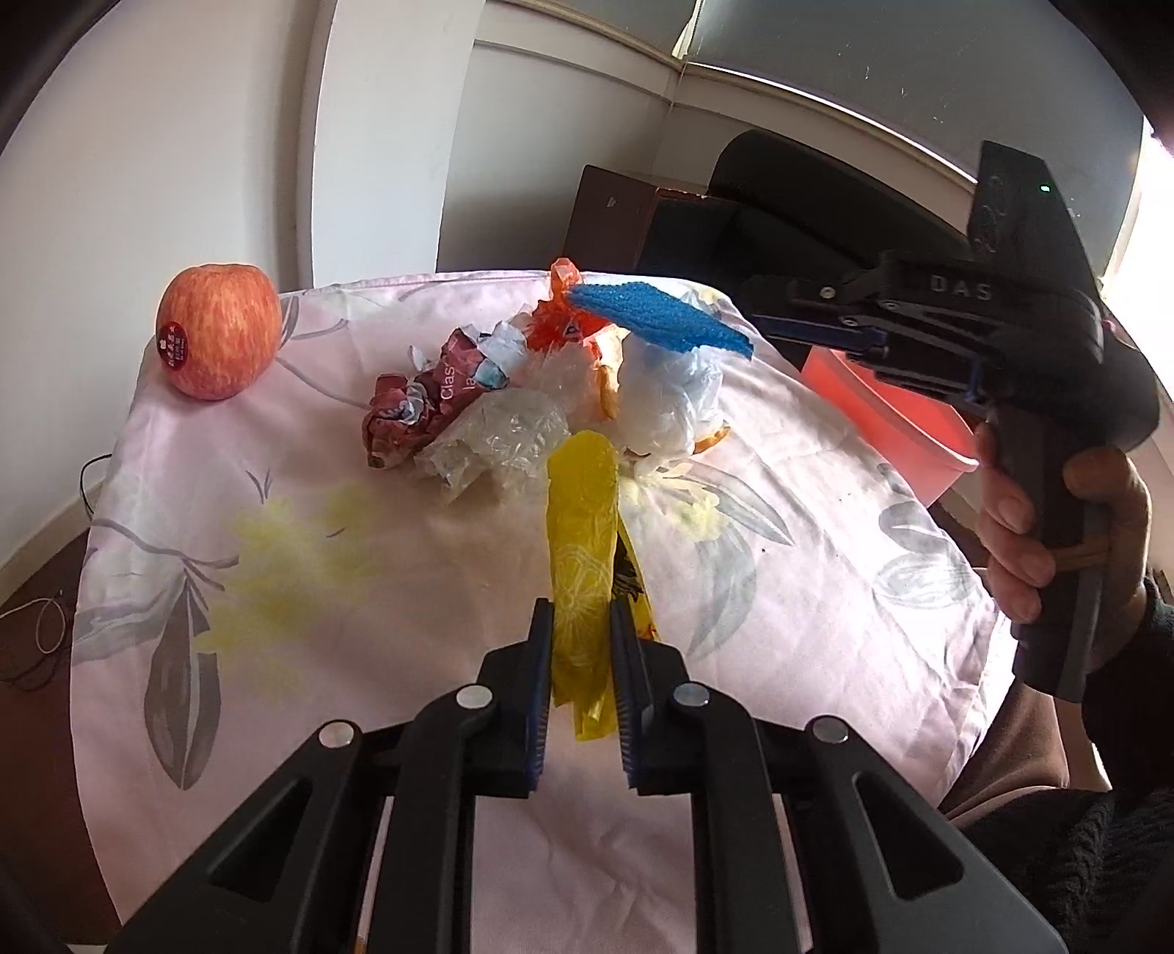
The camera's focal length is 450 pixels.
distance camera to the yellow plastic wrapper located at (585, 505) (centimetres) = 12
